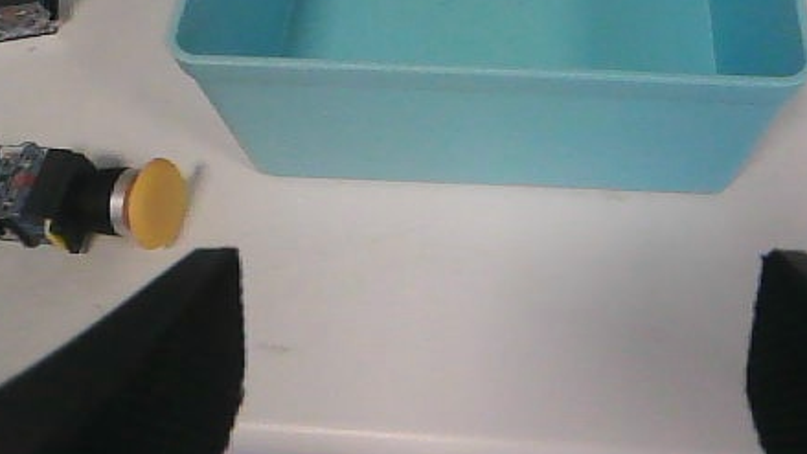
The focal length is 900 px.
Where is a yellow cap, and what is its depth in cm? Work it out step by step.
Position in the image: (159, 195)
Endpoints: (156, 160), (156, 247)
Span in pixels = 247 − 160 = 87 px
Real span ≈ 3.6 cm
Distance from the camera = focal length × real span ÷ span in pixels = 900 × 3.6 ÷ 87 = 37.2 cm
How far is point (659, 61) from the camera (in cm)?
44.6
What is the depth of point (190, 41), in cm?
34.3
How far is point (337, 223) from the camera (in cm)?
40.2
